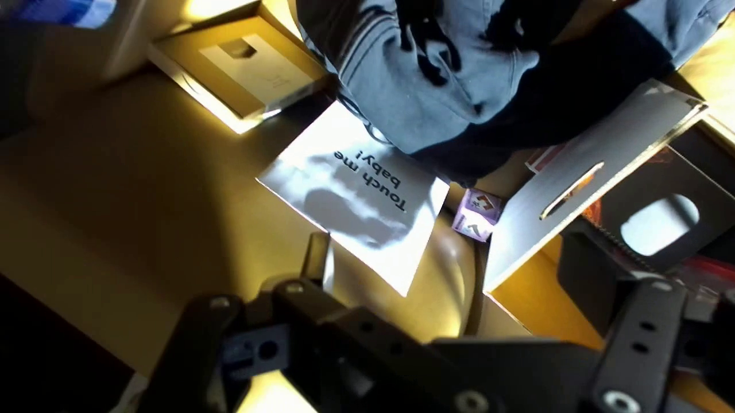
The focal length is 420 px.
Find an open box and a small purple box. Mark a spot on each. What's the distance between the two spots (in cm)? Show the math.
Open box: at (529, 226), depth ≈ 59.2 cm
Small purple box: at (478, 215), depth ≈ 73.9 cm
Difference in the image plane ≈ 3.6 cm
Depth difference = 73.9 - 59.2 = 14.7 cm
Straight-line distance = √(difference in the image plane² + depth difference²) = √(3.6² + 14.7²) = 15.1 cm
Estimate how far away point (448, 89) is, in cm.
53.3
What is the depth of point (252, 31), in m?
0.697
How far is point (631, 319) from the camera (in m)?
0.094
